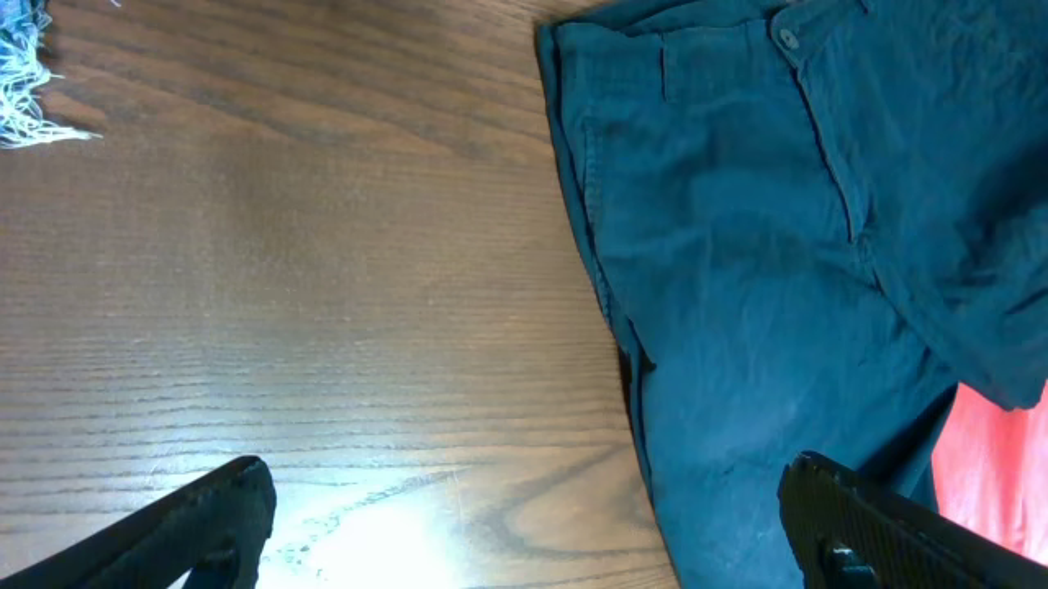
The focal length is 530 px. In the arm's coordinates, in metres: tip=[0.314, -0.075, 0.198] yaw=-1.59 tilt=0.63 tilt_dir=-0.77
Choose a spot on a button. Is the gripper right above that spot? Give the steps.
Button: pixel (788, 35)
Going straight down, the gripper lands at: (351, 351)
Offset right in the picture ≈ 0.293 m
Offset up in the picture ≈ 0.219 m
Picture right, in the arm's axes = (cos(yaw), sin(yaw)) = (cos(-1.59), sin(-1.59)) = (-0.019, -1.000)
Picture up, in the arm's axes = (-sin(yaw), cos(yaw)) = (1.000, -0.019)
Move = offset right × picture right + offset up × picture up = 0.293 × (-0.019, -1.000) + 0.219 × (1.000, -0.019) = (0.213, -0.297) m
Goal = tip + move = (0.314, -0.075) + (0.213, -0.297) = (0.527, -0.372) m
Distance to move = √(0.213² + (-0.297)²) = 0.365 m
Lined up (within 0.02 m)? 0.365 ≥ 0.02, so no
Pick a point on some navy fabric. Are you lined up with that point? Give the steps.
Navy fabric: pixel (803, 139)
Going straight down, the gripper lands at: (351, 351)
Offset right in the picture ≈ 0.309 m
Offset up in the picture ≈ 0.146 m
Picture right, in the arm's axes = (cos(yaw), sin(yaw)) = (cos(-1.59), sin(-1.59)) = (-0.019, -1.000)
Picture up, in the arm's axes = (-sin(yaw), cos(yaw)) = (1.000, -0.019)
Move = offset right × picture right + offset up × picture up = 0.309 × (-0.019, -1.000) + 0.146 × (1.000, -0.019) = (0.140, -0.312) m
Goal = tip + move = (0.314, -0.075) + (0.140, -0.312) = (0.454, -0.387) m
Distance to move = √(0.140² + (-0.312)²) = 0.342 m
Lined up (within 0.02 m)? 0.342 ≥ 0.02, so no
